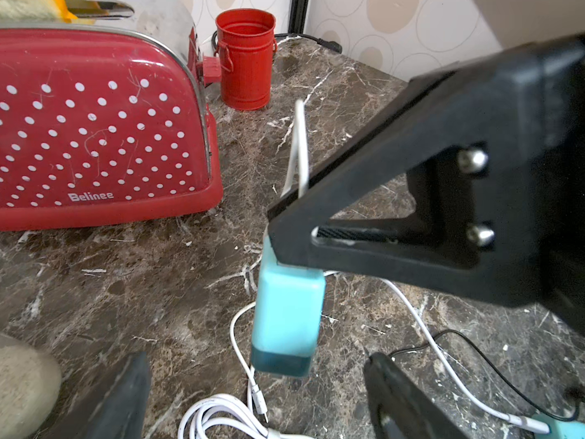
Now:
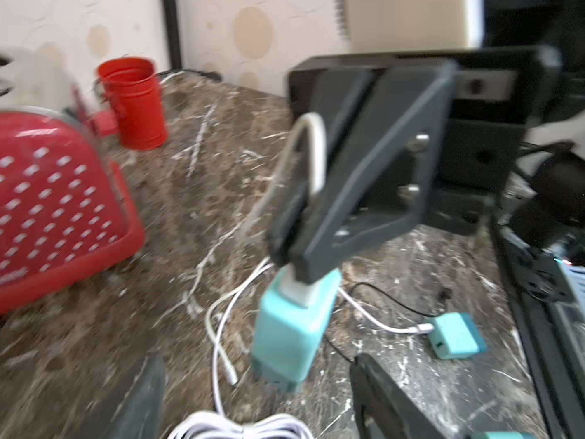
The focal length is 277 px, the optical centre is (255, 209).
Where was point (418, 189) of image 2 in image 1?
moved
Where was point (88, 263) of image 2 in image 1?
[164, 206]
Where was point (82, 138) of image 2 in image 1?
[183, 79]
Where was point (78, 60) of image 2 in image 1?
[203, 6]
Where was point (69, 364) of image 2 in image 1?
[129, 292]
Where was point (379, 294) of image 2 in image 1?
[476, 355]
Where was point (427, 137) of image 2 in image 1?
moved
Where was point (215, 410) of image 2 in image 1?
[245, 400]
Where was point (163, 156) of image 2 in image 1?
[259, 121]
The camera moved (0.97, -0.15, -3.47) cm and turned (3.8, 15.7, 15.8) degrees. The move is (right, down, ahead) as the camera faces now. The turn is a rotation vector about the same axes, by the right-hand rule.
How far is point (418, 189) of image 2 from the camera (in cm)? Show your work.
Match in image 1: it moved, so can't triangulate
Depth ≈ 11.4 cm
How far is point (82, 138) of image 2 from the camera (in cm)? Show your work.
Match in image 1: (183, 79)
Lens distortion: small, but non-square pixels can throw off triangulation
Depth ≈ 25.0 cm
